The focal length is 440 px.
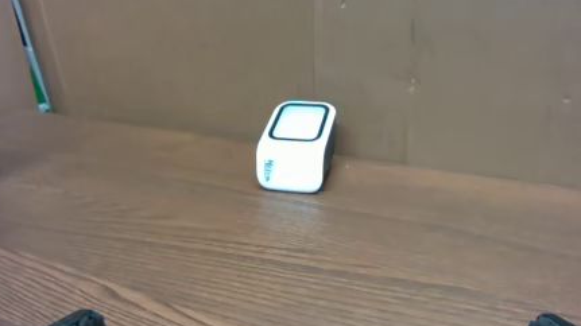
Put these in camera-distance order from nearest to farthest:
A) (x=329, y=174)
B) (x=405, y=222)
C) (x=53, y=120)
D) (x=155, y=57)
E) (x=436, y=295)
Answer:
(x=436, y=295)
(x=405, y=222)
(x=329, y=174)
(x=155, y=57)
(x=53, y=120)

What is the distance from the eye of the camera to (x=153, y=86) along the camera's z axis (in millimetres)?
839

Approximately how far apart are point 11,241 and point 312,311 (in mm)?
357

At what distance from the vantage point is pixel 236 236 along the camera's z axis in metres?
0.487

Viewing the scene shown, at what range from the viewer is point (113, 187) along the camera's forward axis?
2.038ft

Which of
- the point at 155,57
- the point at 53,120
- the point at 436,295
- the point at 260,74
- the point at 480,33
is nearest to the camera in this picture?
the point at 436,295

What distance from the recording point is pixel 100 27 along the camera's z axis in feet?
2.782

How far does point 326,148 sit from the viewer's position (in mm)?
572

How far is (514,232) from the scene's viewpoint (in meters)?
0.463

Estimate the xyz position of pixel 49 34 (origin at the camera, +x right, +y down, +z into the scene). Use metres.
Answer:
(-0.488, -0.261, 0.923)

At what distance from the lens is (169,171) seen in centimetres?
66.7

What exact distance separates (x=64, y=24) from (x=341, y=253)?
0.760m

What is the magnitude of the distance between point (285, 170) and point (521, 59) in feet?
1.067

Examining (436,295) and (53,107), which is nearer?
(436,295)

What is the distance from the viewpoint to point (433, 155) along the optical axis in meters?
0.622

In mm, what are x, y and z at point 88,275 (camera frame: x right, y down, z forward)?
(-197, 111, 438)

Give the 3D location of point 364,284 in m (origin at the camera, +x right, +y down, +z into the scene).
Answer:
(0.069, 0.113, 0.398)

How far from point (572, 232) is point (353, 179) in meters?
0.271

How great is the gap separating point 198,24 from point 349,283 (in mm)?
519

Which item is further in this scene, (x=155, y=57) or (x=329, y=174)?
(x=155, y=57)

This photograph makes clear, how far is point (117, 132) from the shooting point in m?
0.853

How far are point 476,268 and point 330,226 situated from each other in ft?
0.529

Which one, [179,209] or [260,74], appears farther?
[260,74]
